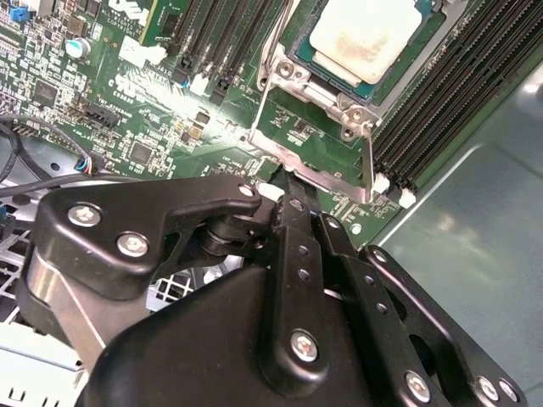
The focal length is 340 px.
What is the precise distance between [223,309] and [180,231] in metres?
0.031

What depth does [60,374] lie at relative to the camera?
0.185 m

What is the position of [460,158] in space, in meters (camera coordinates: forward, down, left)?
(0.198, -0.026, -0.113)

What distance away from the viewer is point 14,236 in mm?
212

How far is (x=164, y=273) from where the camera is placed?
0.310 feet

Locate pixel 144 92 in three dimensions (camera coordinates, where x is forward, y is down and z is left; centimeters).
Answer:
(18.4, -6.0, 6.9)

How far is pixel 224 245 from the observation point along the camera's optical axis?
109 mm

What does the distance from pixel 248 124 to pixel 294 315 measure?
14.4cm

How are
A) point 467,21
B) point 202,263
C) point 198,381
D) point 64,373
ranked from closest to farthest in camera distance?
point 198,381 < point 202,263 < point 467,21 < point 64,373

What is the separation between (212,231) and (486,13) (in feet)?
0.553

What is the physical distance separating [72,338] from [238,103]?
14.9 cm

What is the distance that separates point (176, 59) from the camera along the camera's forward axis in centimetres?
17.4

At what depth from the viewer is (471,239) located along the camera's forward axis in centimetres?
16.8

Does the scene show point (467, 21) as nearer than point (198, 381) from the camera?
No

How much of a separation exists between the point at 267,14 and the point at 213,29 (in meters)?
0.028

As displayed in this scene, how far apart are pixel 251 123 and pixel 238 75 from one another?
2.7 cm

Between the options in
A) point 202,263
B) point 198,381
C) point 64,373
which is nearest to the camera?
point 198,381

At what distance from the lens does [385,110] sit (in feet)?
0.612

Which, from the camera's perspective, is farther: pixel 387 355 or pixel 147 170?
pixel 147 170

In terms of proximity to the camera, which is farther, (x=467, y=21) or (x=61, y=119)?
(x=61, y=119)

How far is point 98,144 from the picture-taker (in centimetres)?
20.0

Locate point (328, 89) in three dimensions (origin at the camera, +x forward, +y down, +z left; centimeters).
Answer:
(17.8, -6.0, -3.1)

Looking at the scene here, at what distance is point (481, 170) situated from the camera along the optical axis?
0.595 ft
